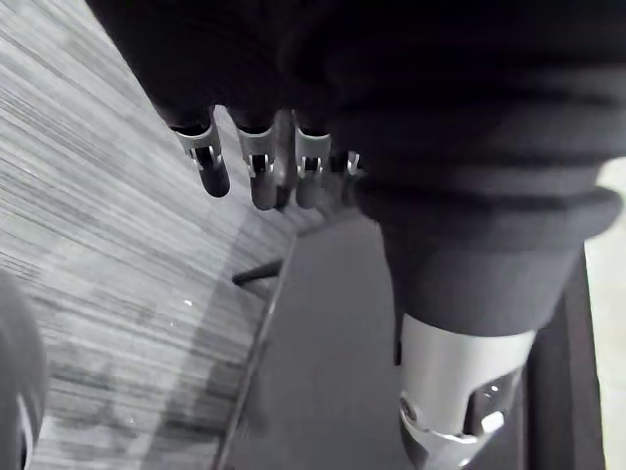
Euclidean point <473, 347>–point <265, 197> (centimeters) = 15.3
3D distance between point <213, 48> and point <503, 357> (centimeters) = 9.2
farther from lens, point <465, 185> or point <596, 398> = point <596, 398>
